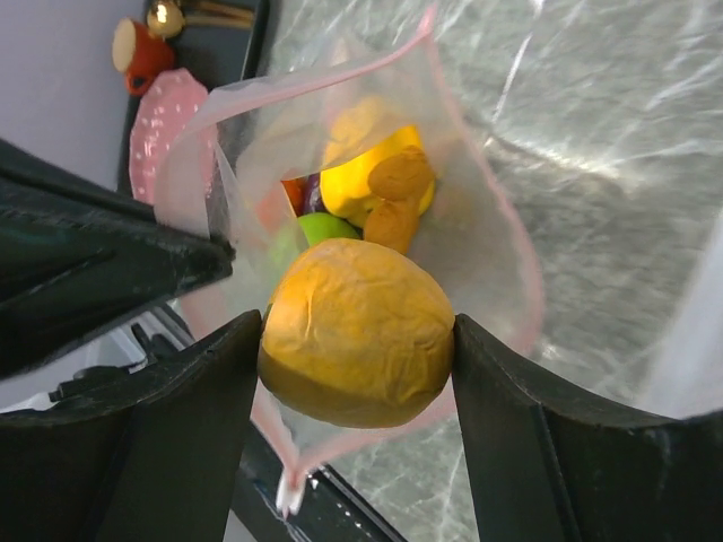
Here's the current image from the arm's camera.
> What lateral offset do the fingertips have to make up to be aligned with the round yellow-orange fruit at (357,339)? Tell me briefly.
Around 0.2 cm right.
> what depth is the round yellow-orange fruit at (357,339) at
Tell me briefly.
It's about 12.0 cm away.
